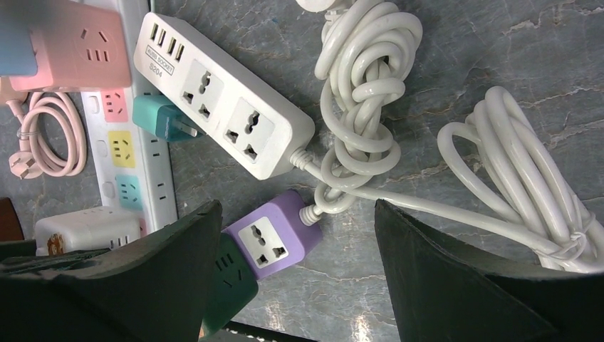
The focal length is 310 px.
need to line the fingers up with the pink strip, which way, left or right?
left
Tell me which way, left or right, the TCP should go for the small teal plug.
left
Along the approach direction, how far is the pink strip past the fingertips (centimetres)? Just the number.
13.0
In the direction the gripper is pointing, how far off is the small teal plug (centimetres)? Just the number.
9.9
